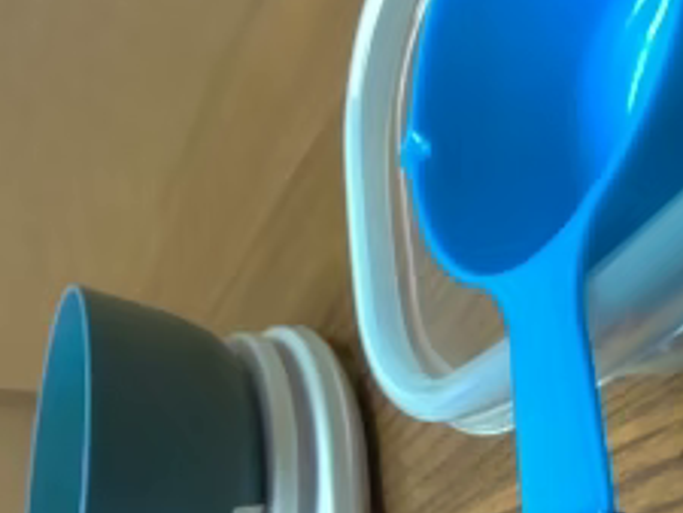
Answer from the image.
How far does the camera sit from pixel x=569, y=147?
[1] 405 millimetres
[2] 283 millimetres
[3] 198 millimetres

[3] 198 millimetres

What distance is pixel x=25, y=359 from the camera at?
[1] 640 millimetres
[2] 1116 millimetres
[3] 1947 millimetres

[2] 1116 millimetres

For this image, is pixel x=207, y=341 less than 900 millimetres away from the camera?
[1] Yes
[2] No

[1] Yes

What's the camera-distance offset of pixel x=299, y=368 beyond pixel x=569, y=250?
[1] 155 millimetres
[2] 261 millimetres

[2] 261 millimetres

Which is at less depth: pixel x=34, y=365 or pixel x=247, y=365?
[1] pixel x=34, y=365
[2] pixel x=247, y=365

[2] pixel x=247, y=365

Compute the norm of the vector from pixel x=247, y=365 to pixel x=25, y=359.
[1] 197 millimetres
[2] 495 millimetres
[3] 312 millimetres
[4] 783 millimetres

[4] 783 millimetres

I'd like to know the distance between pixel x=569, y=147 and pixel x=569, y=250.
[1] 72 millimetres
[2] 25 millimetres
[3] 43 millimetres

[1] 72 millimetres

